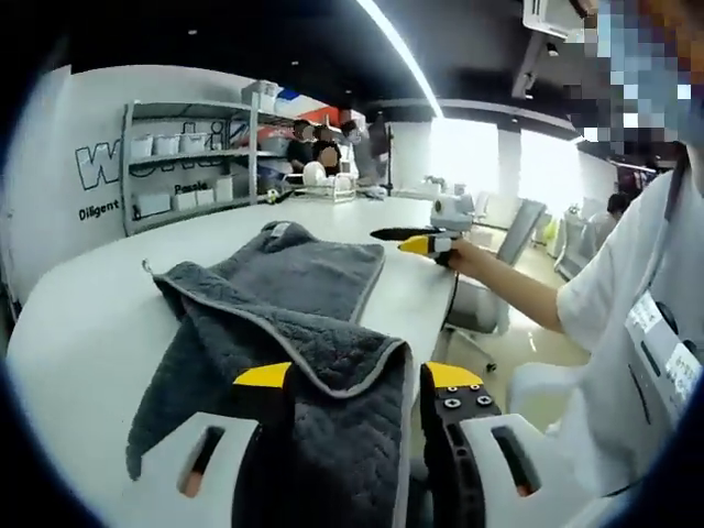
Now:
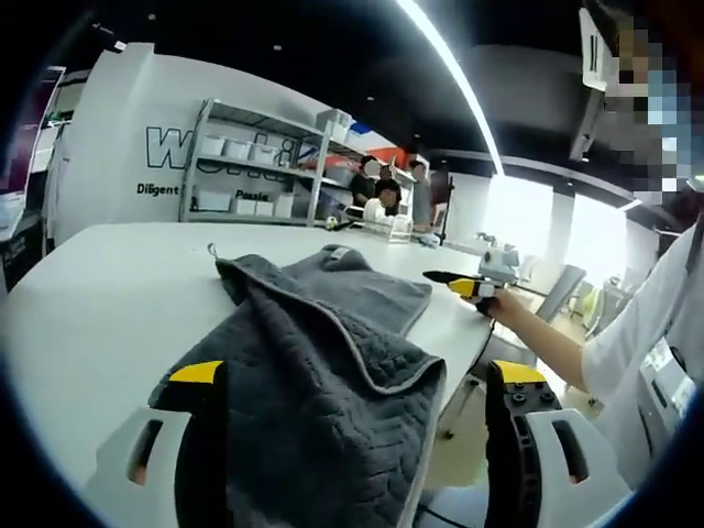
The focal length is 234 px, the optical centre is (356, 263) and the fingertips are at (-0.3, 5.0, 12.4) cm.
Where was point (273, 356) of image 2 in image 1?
[220, 383]
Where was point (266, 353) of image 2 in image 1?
[214, 379]
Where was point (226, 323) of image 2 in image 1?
[170, 352]
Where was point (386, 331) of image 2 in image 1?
[333, 323]
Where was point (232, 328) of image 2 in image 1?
[177, 356]
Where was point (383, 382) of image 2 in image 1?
[341, 384]
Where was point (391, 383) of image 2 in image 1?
[350, 382]
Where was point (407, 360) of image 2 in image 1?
[365, 350]
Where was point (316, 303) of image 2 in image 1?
[246, 311]
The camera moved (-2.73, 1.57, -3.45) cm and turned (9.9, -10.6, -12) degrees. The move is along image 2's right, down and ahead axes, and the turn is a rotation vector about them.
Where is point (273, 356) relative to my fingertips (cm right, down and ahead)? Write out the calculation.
Same point in image 1: (220, 383)
Lens distortion: too large to triangulate
Depth by eye ≈ 17.4 cm
Right of the camera ≈ -6.9 cm
Down from the camera ≈ 7.7 cm
Offset = (right, down, depth) - fingertips = (-6.9, 7.7, 17.4) - (-0.3, 5.0, 12.4) = (-6.6, 2.7, 5.0) cm
Would closing now pinch that exact spot? no
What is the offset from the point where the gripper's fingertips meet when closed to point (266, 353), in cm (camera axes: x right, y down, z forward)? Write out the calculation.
Same point in image 1: (214, 379)
Lens distortion: too large to triangulate
Depth by eye ≈ 18.0 cm
Right of the camera ≈ -7.7 cm
Down from the camera ≈ 7.7 cm
Offset = (right, down, depth) - fingertips = (-7.7, 7.7, 18.0) - (-0.3, 5.0, 12.4) = (-7.4, 2.7, 5.6) cm
Would closing now pinch that exact spot? no
